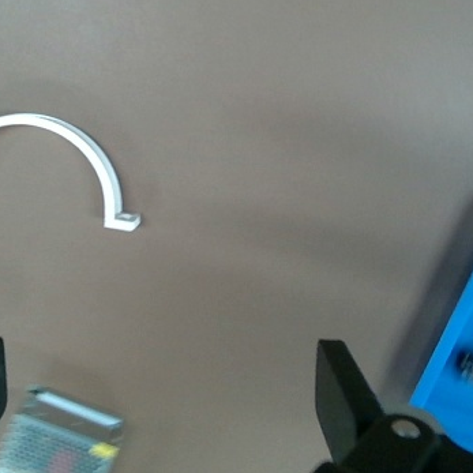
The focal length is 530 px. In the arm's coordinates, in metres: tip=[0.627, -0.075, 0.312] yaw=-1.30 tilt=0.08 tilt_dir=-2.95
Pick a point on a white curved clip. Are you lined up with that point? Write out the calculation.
White curved clip: at (117, 220)
Going straight down, the gripper lands at: (184, 177)
Error right in the picture ≈ -0.059 m
Error up in the picture ≈ -0.033 m
Picture right, in the arm's axes = (cos(yaw), sin(yaw)) = (cos(-1.30), sin(-1.30)) = (0.267, -0.964)
Picture up, in the arm's axes = (-sin(yaw), cos(yaw)) = (0.964, 0.267)
Move = error right * picture right + error up * picture up = -0.059 * (0.267, -0.964) + (-0.033) * (0.964, 0.267) = (-0.048, 0.048) m
Goal = tip + move = (0.627, -0.075) + (-0.048, 0.048) = (0.579, -0.027) m
Length of the move = sqrt((-0.048)^2 + 0.048^2) = 0.068 m
Lined up (within 0.02 m)? 0.068 >= 0.02, so no
